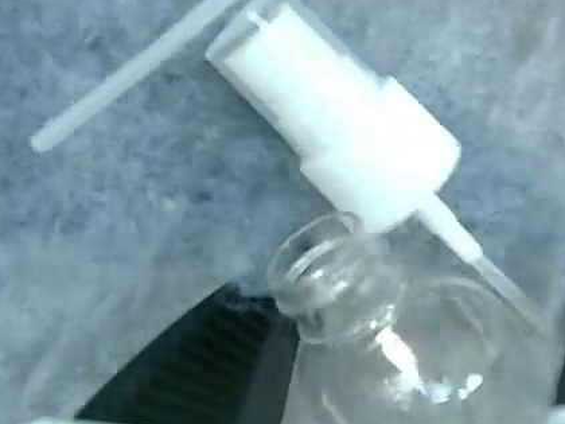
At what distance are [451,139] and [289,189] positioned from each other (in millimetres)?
31

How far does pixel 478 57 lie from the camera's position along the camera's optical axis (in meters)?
0.103

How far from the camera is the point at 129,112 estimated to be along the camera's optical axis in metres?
0.110

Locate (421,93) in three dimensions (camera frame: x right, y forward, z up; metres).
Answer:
(0.025, 0.106, 0.021)

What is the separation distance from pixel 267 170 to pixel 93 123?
32mm

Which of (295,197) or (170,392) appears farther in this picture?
(295,197)

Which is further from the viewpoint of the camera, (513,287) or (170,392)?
(513,287)

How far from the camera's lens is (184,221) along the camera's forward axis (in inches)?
4.66

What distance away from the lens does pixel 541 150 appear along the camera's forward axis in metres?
0.109

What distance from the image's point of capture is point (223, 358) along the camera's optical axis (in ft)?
0.334

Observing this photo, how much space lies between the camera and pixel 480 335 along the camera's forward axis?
119mm

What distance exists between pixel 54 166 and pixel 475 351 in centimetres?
8.8

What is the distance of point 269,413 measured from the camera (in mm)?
107

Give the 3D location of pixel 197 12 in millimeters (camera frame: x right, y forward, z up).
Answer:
(-14, 102, 34)

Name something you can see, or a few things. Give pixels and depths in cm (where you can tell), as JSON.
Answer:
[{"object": "long thin white tube", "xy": [199, 12], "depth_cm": 10.2}, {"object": "clear open bottle", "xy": [427, 391]}]

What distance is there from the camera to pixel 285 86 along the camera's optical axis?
0.102 meters

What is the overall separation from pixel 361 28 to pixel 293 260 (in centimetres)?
4.5
